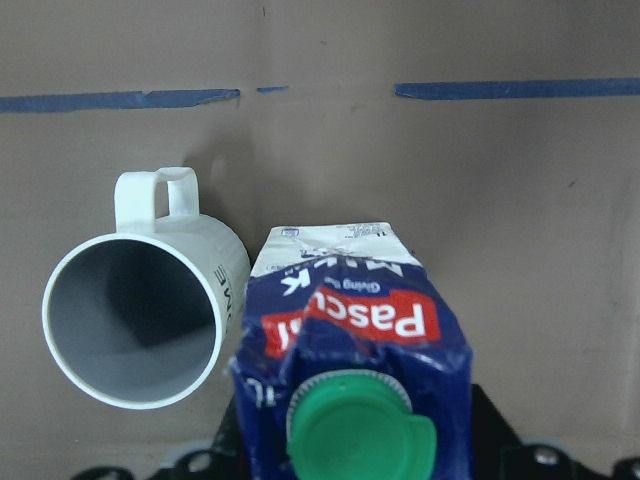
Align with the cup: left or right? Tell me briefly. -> Confirmed: left.
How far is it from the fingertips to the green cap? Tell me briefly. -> Around 5.1 cm to the green cap.
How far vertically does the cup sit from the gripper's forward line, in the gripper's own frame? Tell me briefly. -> 0.7 cm up in the tool frame.
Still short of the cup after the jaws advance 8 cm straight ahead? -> Yes.
